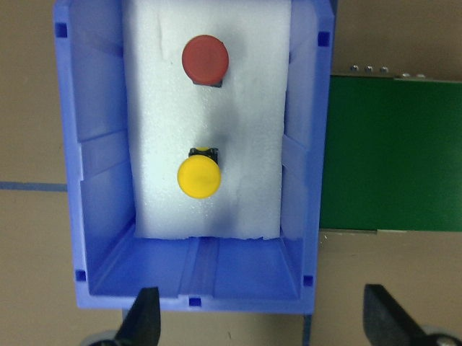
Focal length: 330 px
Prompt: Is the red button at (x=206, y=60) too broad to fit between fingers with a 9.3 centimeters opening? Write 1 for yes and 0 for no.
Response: 0

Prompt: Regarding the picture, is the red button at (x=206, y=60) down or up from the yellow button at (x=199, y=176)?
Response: Up

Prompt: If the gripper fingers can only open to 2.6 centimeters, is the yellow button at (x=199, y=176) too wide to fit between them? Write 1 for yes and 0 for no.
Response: 1

